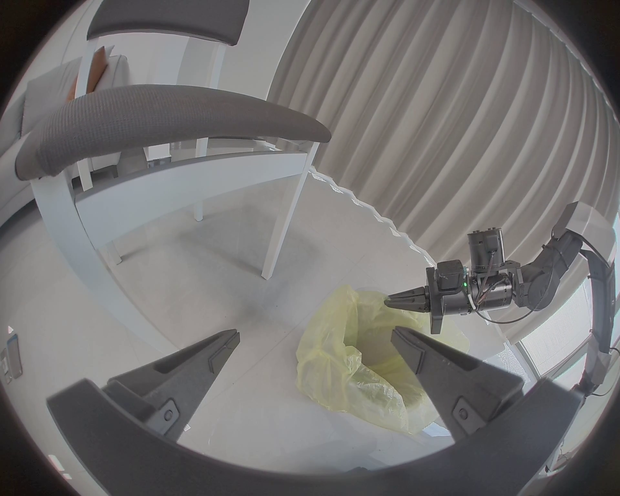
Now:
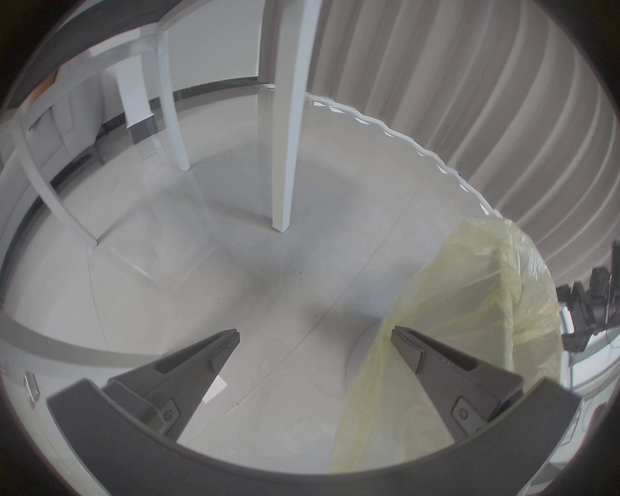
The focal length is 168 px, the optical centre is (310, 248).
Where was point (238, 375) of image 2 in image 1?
[232, 368]
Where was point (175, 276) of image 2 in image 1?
[183, 303]
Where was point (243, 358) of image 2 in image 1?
[235, 356]
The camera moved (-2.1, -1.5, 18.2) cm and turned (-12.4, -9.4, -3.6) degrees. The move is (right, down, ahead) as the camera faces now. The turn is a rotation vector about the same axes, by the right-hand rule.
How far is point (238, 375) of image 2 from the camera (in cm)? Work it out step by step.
Match in image 1: (232, 368)
Lens distortion: too large to triangulate
Depth by eye ≈ 22.6 cm
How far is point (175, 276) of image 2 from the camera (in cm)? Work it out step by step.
Match in image 1: (183, 303)
Lens distortion: too large to triangulate
Depth by eye ≈ 27.5 cm
